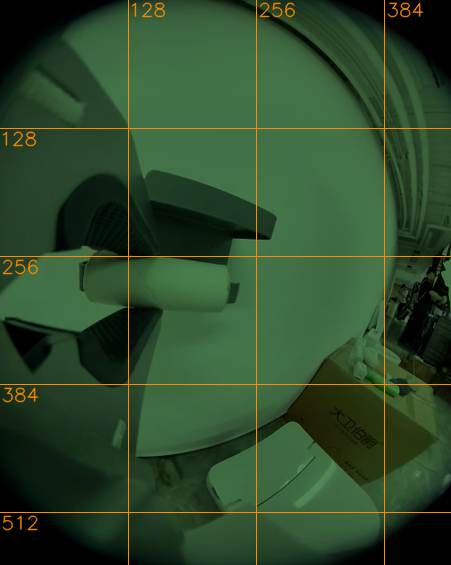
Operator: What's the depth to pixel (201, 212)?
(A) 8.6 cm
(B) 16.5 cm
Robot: (A) 8.6 cm
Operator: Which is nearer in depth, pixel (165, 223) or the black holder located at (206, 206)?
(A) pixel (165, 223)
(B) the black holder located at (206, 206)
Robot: (B) the black holder located at (206, 206)
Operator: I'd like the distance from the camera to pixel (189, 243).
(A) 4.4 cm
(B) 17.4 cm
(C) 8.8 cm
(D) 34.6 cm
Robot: (B) 17.4 cm
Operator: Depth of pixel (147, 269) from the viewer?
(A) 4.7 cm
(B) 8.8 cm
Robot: (B) 8.8 cm
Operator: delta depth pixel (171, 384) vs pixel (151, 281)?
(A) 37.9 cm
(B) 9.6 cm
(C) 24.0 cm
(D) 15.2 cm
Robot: (D) 15.2 cm
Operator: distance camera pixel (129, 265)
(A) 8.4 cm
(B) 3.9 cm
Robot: (A) 8.4 cm
